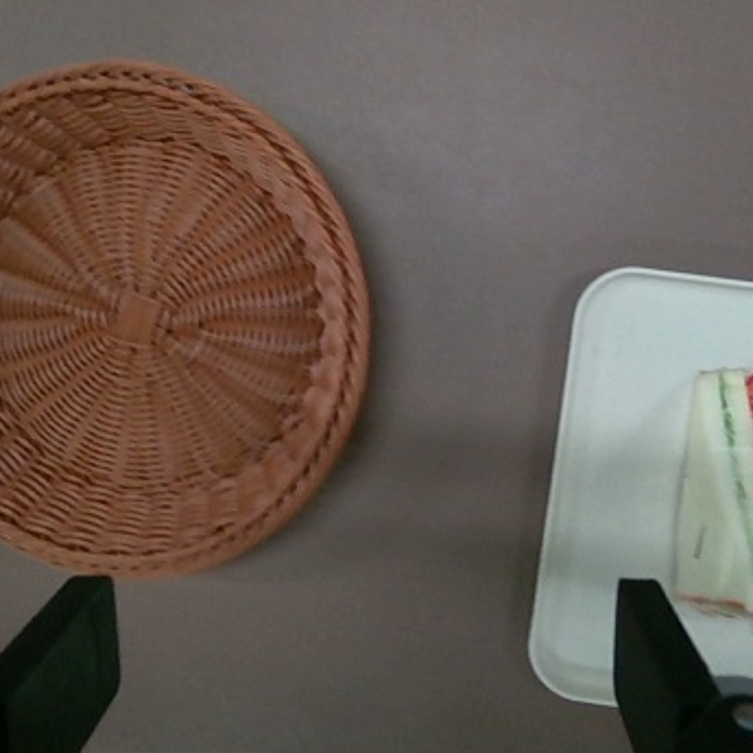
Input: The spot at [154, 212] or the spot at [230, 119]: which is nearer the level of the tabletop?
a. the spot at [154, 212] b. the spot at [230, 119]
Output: a
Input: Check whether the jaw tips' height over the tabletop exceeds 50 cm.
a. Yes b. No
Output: b
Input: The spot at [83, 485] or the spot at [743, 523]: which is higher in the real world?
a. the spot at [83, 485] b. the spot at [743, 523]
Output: b
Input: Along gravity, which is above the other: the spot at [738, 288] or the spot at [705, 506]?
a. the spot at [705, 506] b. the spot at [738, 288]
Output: a
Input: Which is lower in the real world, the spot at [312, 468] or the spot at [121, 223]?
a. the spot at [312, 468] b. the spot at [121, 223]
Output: b
